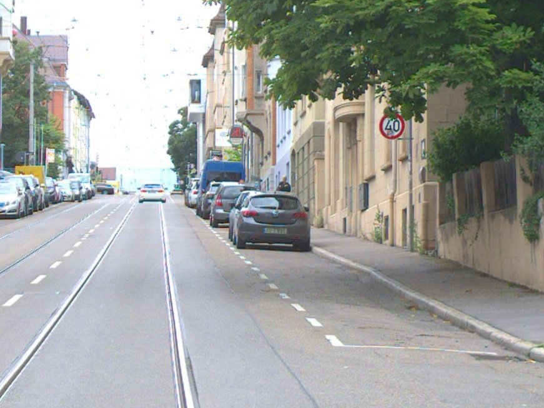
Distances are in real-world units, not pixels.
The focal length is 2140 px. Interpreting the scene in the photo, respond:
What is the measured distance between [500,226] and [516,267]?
1.52 meters

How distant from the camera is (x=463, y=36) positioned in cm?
3061

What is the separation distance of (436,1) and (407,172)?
20775 mm

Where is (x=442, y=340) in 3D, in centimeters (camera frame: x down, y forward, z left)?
(152, 2405, -191)

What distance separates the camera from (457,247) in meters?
41.5

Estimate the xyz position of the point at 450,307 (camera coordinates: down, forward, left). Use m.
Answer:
(1.44, 30.01, -2.49)

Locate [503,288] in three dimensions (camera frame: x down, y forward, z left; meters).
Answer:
(1.25, 32.07, -3.46)

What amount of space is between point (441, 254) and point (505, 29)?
41.6ft

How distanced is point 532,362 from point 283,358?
2771 mm

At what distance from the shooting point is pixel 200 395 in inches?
665

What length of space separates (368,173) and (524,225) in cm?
2626

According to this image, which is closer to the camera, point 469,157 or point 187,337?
point 187,337

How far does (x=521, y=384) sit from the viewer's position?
1852cm

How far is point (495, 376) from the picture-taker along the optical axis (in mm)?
19204

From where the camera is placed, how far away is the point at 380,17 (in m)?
30.7

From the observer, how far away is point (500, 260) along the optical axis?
35986mm

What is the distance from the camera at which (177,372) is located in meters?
18.8

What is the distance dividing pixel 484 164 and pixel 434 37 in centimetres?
758

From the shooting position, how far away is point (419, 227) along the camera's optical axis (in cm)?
4782
